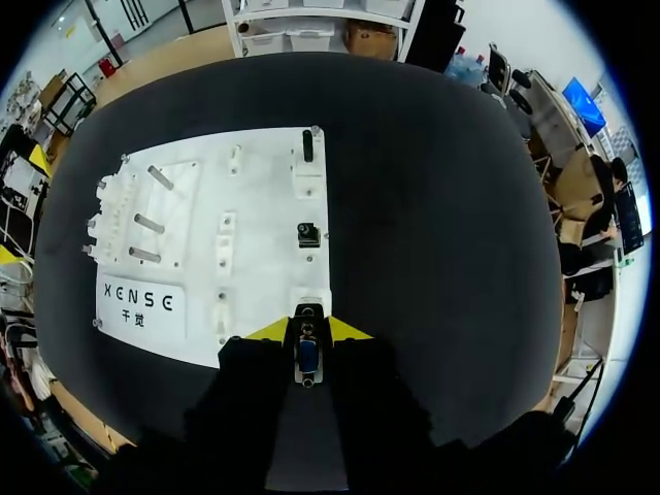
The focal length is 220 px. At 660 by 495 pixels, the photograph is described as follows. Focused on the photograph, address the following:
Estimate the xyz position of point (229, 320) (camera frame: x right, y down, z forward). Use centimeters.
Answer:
(-7.8, 7.0, 17.3)

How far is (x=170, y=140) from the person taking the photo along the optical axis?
0.226m

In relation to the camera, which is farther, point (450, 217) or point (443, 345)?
point (450, 217)

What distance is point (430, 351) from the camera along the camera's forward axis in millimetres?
175

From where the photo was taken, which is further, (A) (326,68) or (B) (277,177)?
(A) (326,68)

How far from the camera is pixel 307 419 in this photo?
0.507 ft

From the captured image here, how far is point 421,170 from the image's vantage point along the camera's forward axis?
22.4 centimetres

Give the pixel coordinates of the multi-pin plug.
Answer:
(306, 352)

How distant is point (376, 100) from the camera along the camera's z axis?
9.92 inches

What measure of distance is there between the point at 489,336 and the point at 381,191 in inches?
8.41

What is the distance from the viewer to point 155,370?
0.155 metres

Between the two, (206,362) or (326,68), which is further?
(326,68)

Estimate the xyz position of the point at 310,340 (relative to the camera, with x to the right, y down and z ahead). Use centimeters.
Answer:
(-0.3, 4.5, 9.1)

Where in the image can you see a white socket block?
(306,292)

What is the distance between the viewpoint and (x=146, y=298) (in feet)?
0.561

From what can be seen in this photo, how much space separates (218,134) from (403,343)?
30.6 cm

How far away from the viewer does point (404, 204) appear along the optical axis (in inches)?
8.31

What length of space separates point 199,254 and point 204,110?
0.212 metres

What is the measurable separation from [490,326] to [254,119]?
380 millimetres
